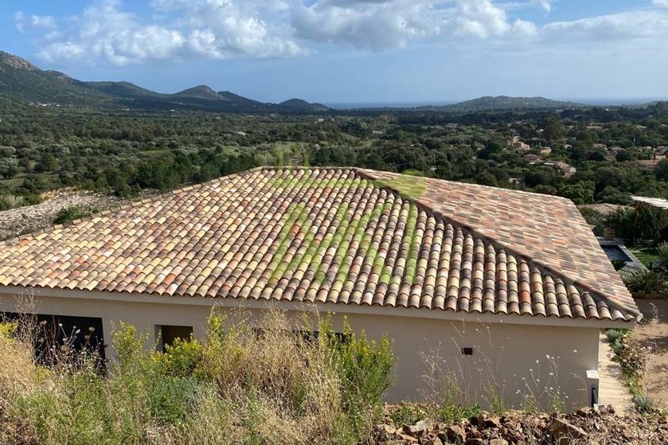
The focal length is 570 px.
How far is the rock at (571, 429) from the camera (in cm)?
411.3
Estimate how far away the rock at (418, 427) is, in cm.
446.5
